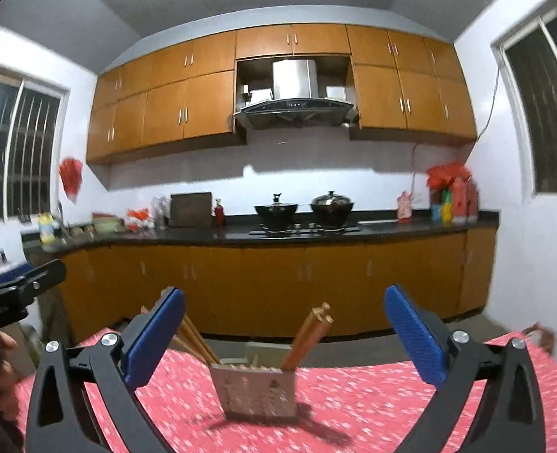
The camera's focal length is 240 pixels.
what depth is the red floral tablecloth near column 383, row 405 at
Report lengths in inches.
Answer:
Looks like 12.7 in.
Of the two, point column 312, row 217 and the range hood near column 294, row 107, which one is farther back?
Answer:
Farther: point column 312, row 217
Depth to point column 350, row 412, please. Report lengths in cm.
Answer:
Maybe 32.4 cm.
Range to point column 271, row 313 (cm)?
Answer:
152.3 cm, roughly.
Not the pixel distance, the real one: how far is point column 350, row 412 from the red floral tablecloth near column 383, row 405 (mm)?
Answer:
Straight line: 66 mm.
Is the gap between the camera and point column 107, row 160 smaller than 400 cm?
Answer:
Yes
